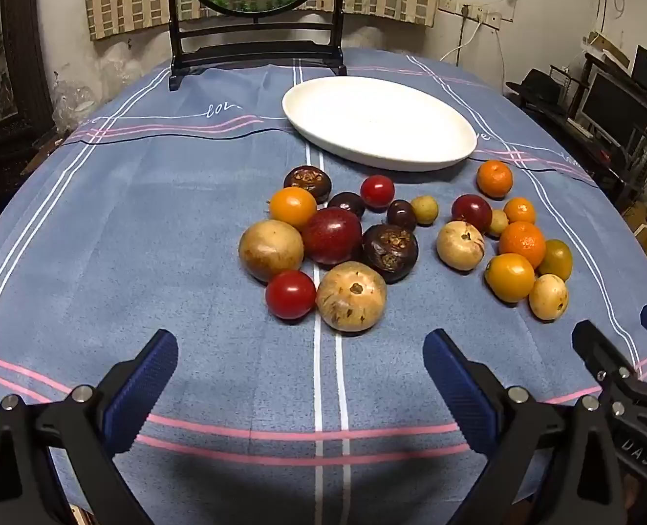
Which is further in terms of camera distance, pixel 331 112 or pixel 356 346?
pixel 331 112

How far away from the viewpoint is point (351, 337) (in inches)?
7.27

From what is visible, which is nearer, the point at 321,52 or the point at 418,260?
the point at 418,260

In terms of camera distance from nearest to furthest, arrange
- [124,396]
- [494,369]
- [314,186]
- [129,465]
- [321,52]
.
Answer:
[124,396] → [129,465] → [494,369] → [314,186] → [321,52]

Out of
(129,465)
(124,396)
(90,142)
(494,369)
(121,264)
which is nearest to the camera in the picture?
(124,396)

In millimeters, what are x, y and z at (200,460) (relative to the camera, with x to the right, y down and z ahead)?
(-60, 103, 120)

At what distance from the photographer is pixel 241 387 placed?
15.4cm

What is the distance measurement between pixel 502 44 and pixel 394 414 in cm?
160.8

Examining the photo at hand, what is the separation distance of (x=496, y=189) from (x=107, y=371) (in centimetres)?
38.8

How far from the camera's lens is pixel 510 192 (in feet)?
1.020

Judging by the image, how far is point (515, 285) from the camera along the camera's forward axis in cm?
19.4

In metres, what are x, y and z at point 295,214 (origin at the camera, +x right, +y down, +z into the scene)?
(-0.021, -0.036, 0.224)

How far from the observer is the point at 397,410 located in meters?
0.149

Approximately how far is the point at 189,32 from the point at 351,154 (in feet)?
1.592

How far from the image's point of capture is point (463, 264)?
8.49 inches

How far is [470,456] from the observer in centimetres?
12.7

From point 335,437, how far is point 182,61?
67.7cm

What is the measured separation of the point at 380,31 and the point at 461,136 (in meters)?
1.007

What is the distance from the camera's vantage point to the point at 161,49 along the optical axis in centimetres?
90.4

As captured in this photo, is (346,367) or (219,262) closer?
(346,367)

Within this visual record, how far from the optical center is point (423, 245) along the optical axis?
24.3 centimetres

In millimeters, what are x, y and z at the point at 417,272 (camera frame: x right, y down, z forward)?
(72, 8, 222)

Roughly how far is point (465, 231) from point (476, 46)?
1.374 metres
